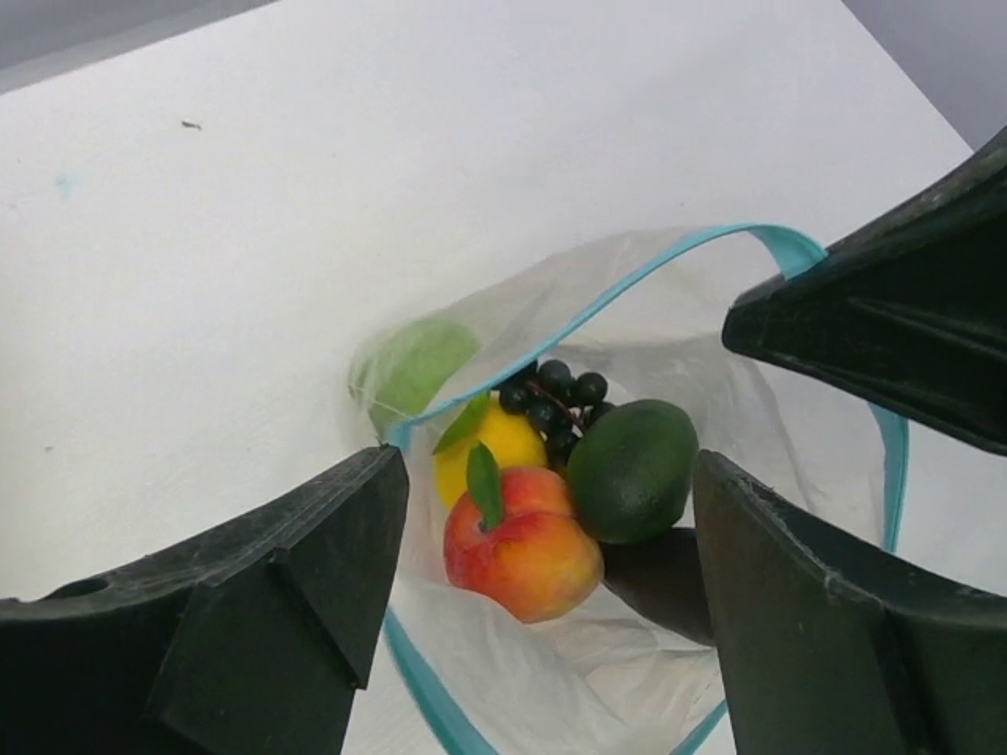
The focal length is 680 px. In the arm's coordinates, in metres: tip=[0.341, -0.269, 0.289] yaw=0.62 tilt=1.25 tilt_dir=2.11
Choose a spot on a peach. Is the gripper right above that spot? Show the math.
Peach: pixel (527, 562)
Going straight down, the gripper lands at: (468, 554)
Error right in the image ≈ 0.027 m
Error up in the image ≈ -0.004 m
Image right, in the arm's axes = (cos(yaw), sin(yaw)) = (cos(0.62), sin(0.62)) = (0.814, 0.581)
Image up, in the arm's axes = (-sin(yaw), cos(yaw)) = (-0.581, 0.814)
Move = error right × image right + error up × image up = 0.027 × (0.814, 0.581) + (-0.004) × (-0.581, 0.814) = (0.024, 0.012) m
Goal = tip + move = (0.341, -0.269) + (0.024, 0.012) = (0.365, -0.257) m
Length of the move = √(0.024² + 0.012²) = 0.027 m
Lined up (within 0.02 m)? 0.027 ≥ 0.02, so no
